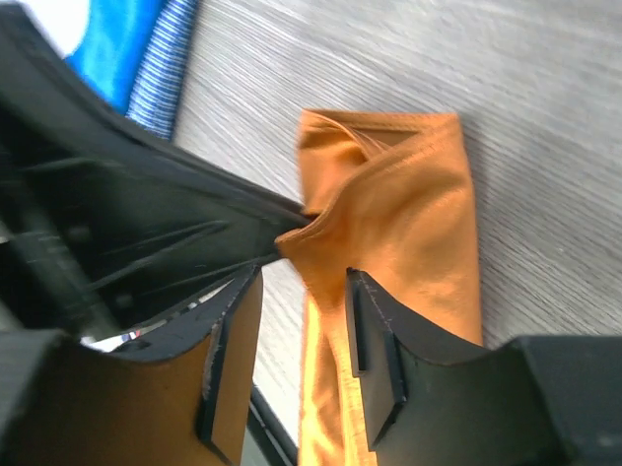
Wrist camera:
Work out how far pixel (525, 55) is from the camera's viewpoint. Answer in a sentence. From the look of it, pixel (525, 55) is 13.7 centimetres from the camera.
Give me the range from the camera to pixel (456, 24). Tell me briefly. The distance from the camera to pixel (456, 24) is 15.4 centimetres.
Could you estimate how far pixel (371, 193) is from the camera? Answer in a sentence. Relative to the camera, pixel (371, 193) sits at a depth of 14.5 centimetres.
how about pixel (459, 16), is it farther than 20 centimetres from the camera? no
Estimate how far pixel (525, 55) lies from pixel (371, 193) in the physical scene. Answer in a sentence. The real-world distance between pixel (371, 193) and pixel (525, 55) is approximately 7.4 centimetres.
